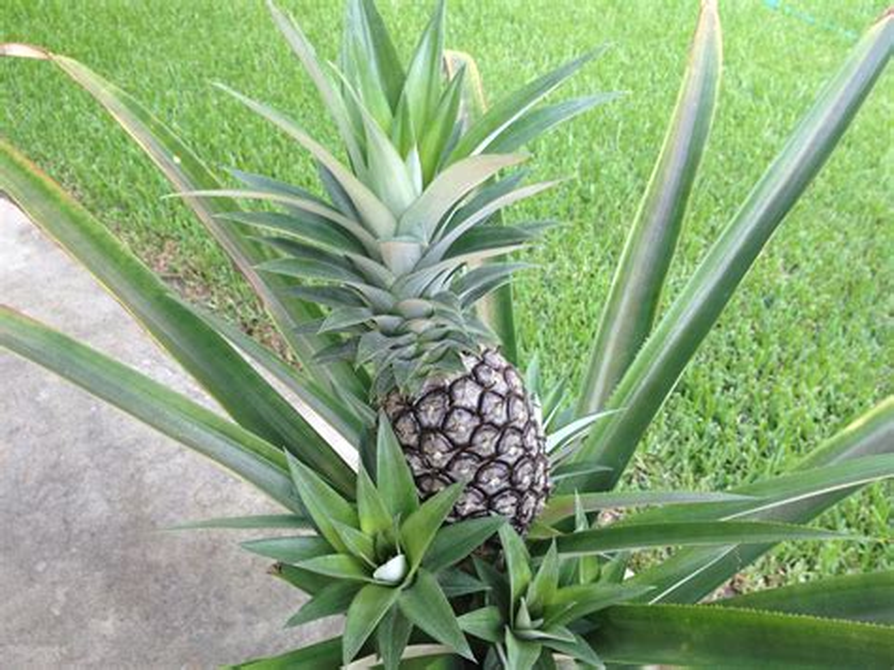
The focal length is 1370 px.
- grip width for the pineapple at (476, 440) (cm): 9.9
- measured depth of the pineapple at (476, 440) (cm): 93.2
